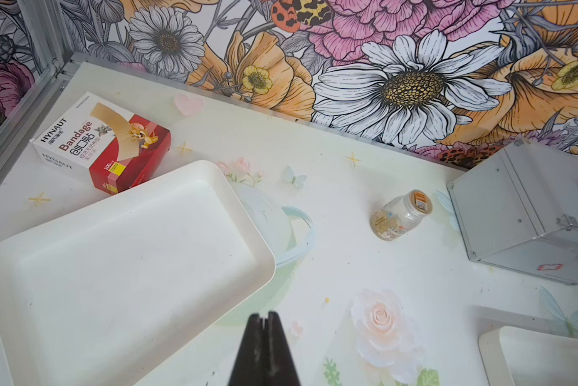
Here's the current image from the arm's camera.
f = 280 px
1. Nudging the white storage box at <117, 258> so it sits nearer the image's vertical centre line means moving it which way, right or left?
right
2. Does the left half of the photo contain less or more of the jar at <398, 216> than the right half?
less
